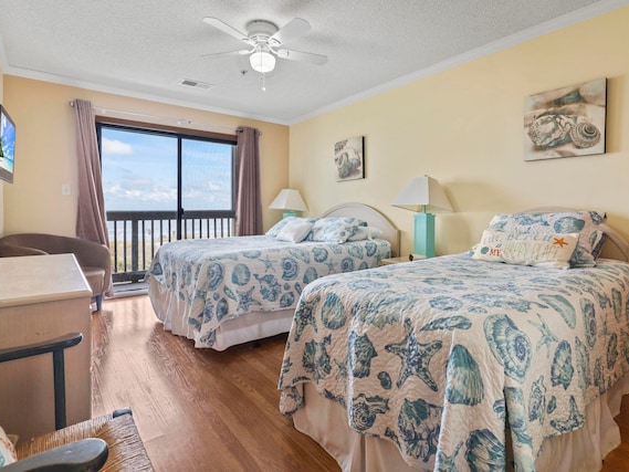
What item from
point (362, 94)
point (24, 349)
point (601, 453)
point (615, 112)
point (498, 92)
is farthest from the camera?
point (362, 94)

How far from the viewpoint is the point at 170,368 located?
2474 mm

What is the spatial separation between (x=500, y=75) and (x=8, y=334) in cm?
339

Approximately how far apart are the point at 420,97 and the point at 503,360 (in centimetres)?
306

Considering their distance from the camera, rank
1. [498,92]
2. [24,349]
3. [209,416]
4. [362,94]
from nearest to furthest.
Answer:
1. [24,349]
2. [209,416]
3. [498,92]
4. [362,94]

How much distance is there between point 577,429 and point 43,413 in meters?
1.82

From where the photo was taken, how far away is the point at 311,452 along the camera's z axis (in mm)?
1613

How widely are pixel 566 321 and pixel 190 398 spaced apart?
1.90m

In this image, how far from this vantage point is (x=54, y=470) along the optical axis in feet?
1.87

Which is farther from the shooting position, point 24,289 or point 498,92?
point 498,92

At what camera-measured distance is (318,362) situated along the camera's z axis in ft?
5.33

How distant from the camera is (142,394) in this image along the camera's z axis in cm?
214

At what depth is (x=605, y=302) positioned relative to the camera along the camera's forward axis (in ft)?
5.26

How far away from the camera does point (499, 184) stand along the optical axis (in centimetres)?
293

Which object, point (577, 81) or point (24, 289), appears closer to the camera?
point (24, 289)

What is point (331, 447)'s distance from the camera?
5.22 ft

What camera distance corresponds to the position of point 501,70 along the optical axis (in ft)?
9.48

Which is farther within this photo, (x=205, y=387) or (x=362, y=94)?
(x=362, y=94)

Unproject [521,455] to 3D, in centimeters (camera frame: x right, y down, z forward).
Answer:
(56, 59, 96)

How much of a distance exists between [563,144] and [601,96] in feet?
1.15

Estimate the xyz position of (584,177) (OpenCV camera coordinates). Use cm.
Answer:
(186, -40, 245)

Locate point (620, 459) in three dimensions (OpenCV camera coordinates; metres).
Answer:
(1.29, 0.94, 1.49)

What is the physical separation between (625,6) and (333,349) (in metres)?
2.79
